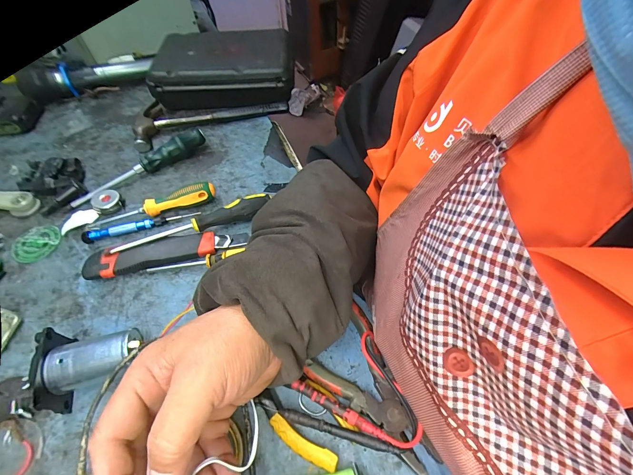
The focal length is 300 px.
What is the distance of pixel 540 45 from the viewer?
0.520 feet

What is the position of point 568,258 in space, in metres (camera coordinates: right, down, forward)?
(0.098, 0.008, 0.117)

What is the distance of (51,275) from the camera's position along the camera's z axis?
13.95 inches

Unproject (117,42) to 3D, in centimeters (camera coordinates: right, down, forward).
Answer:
(-46.1, -45.2, 69.6)

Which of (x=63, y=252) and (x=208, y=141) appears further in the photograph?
(x=208, y=141)

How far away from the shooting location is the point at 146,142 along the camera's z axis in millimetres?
461

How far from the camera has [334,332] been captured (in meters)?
0.255

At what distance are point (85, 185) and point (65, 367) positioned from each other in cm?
28.8

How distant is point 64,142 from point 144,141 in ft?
0.495

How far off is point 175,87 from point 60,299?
1.179ft

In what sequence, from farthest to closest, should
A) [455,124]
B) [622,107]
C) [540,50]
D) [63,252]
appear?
[63,252]
[455,124]
[540,50]
[622,107]

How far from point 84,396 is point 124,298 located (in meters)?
0.097

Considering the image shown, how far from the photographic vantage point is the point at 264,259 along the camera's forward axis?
22.7 centimetres

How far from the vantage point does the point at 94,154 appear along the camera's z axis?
47.5cm

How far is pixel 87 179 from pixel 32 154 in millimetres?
118

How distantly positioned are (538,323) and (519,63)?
139mm

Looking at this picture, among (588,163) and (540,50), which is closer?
(588,163)

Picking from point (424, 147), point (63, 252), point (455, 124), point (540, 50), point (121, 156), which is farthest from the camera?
point (121, 156)

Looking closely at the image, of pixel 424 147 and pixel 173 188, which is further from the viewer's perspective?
pixel 173 188

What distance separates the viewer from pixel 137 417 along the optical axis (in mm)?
184

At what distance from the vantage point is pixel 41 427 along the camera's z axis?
0.883ft

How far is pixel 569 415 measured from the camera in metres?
0.112

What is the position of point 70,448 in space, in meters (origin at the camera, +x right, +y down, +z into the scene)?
(-0.216, 0.185, 0.265)
